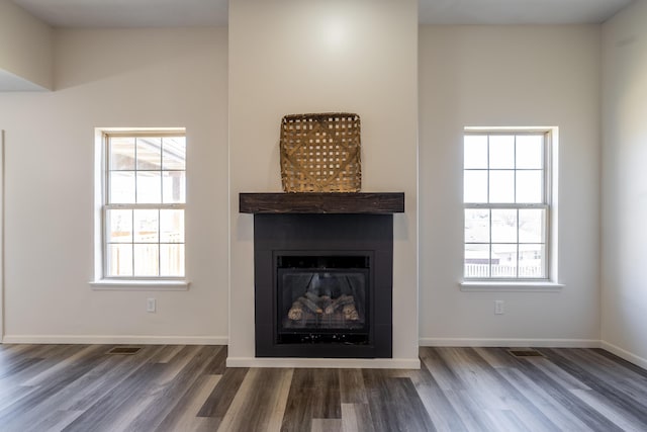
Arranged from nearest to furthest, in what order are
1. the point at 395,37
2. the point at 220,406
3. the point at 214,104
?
the point at 220,406, the point at 395,37, the point at 214,104

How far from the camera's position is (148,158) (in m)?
3.32

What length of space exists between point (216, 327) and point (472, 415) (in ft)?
7.26

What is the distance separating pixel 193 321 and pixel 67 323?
1.20 m

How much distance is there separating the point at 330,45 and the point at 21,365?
11.6ft

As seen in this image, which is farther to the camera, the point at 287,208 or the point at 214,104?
the point at 214,104

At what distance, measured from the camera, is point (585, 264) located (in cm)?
312

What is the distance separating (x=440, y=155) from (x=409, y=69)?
0.85 meters

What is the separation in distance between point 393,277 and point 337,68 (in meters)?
1.70

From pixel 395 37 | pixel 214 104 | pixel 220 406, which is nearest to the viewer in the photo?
pixel 220 406

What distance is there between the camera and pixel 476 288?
3137 millimetres

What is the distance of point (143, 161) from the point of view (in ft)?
10.9

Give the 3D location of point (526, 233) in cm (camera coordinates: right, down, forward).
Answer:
(192, 16, 324)

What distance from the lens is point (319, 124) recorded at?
2.65 meters

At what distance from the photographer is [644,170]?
2.70 metres

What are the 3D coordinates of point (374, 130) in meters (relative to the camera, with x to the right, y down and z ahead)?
(0.40, -0.67, 2.68)

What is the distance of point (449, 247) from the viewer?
315cm

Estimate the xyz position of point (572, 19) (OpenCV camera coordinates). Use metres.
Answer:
(2.20, -1.73, 3.02)

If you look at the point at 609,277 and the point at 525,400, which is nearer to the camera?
the point at 525,400

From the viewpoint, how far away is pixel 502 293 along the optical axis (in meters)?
3.14

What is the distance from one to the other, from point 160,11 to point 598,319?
186 inches

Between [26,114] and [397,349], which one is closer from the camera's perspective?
[397,349]

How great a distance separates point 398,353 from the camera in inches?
105
